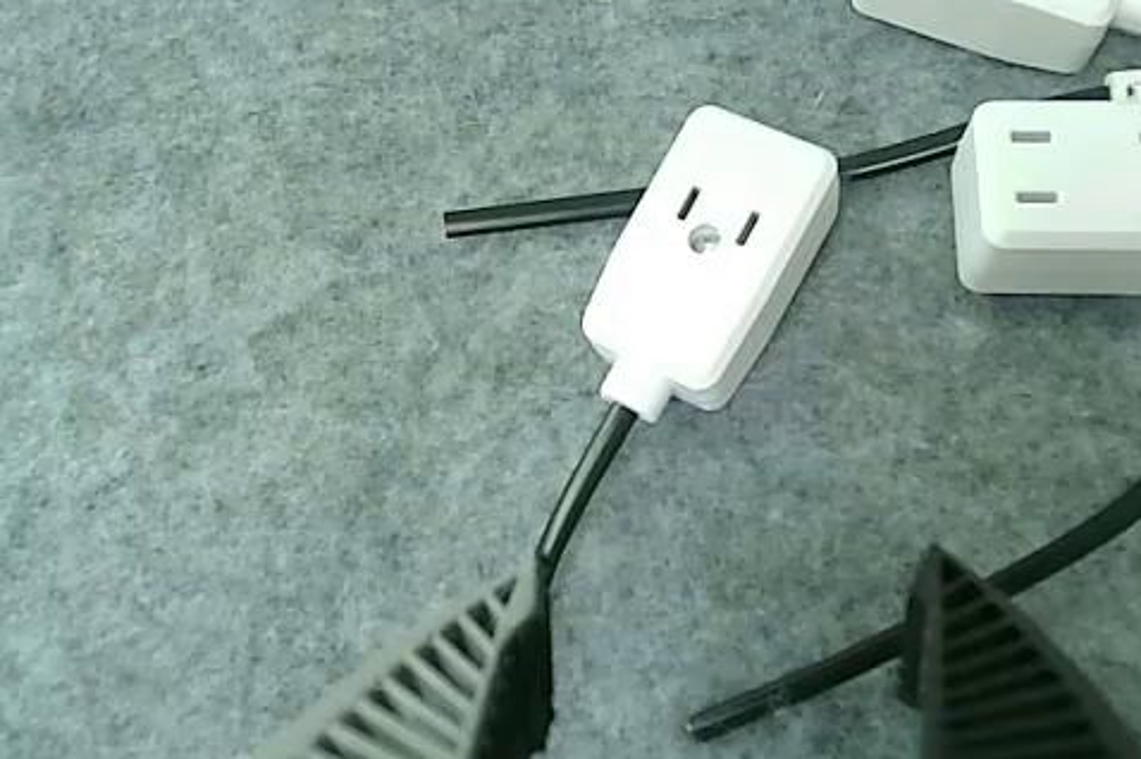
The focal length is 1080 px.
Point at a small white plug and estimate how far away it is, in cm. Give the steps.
Position in the image: (1080, 196)
Opposite edges: (1125, 106), (1125, 292)
Apparent size = 292 − 106 = 186 px
True size ≈ 3.2 cm
Distance = focal length × true size / apparent size = 1080 × 3.2 / 186 = 18.6 cm
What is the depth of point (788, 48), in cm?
22.2
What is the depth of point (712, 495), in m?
0.193
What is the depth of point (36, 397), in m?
0.215
